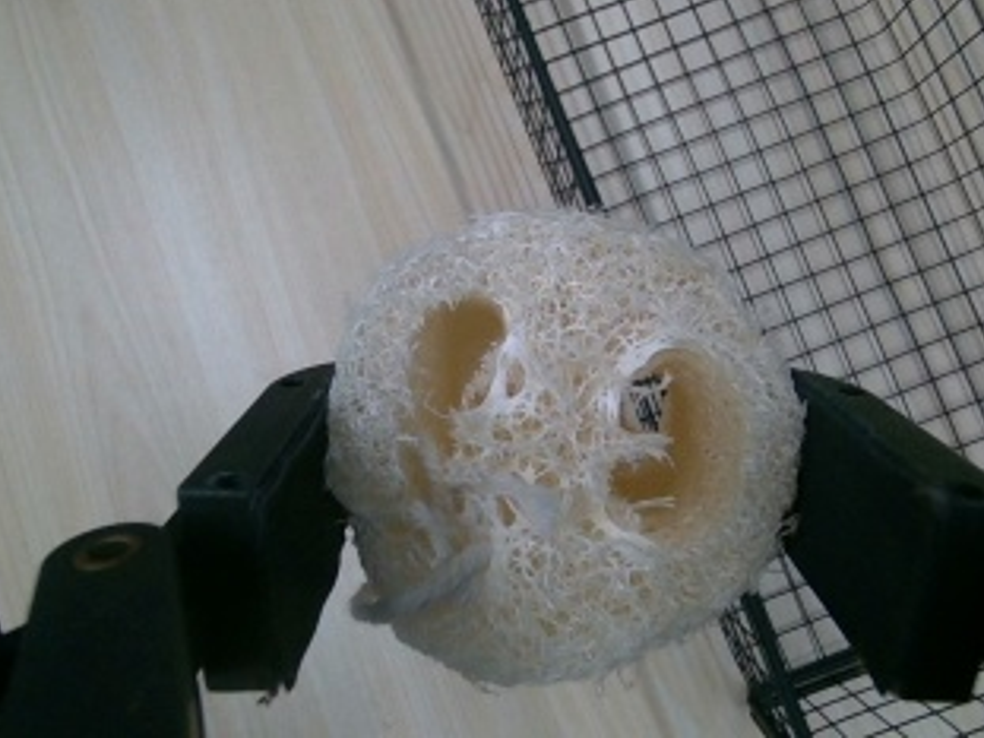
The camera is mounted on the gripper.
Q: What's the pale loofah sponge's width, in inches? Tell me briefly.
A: roughly 2 inches
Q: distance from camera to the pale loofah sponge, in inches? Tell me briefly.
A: That's 3 inches.
